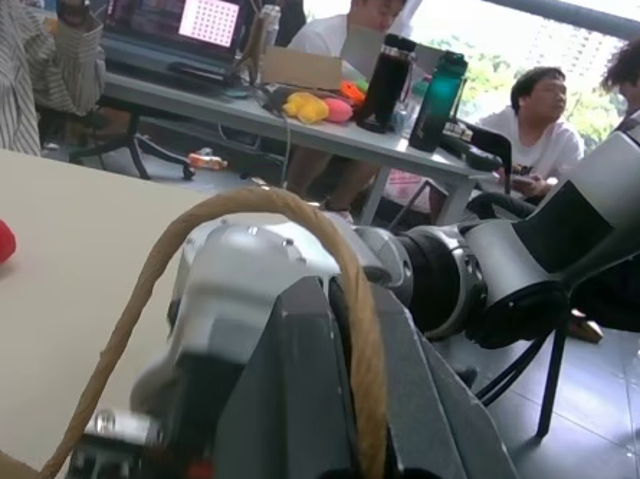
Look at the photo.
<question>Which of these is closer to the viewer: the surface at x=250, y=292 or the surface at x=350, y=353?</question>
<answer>The surface at x=350, y=353</answer>
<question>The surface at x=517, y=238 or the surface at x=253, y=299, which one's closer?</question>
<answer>The surface at x=253, y=299</answer>
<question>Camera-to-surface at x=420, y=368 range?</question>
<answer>0.069 meters</answer>
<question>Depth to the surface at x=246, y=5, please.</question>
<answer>1.354 meters</answer>
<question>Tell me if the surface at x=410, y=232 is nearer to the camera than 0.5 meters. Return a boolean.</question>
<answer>True</answer>
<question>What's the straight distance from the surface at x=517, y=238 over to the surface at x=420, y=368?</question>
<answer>0.311 meters</answer>
